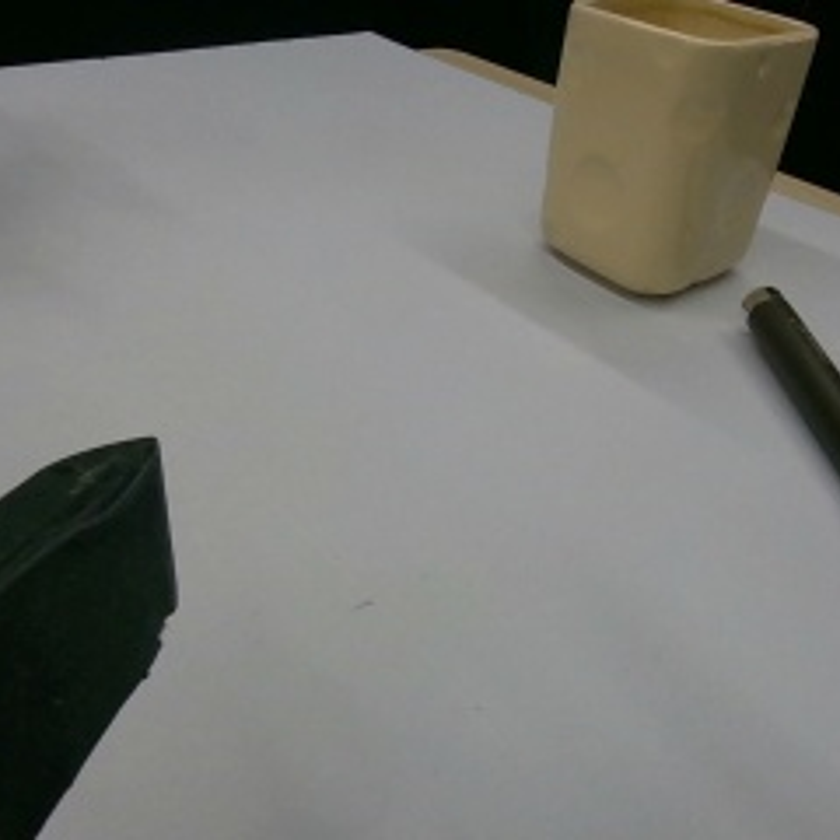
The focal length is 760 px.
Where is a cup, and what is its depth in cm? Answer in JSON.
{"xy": [680, 68], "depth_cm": 27.9}
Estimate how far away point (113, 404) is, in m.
0.26
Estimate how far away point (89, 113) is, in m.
0.48
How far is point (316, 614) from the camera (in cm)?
20.0
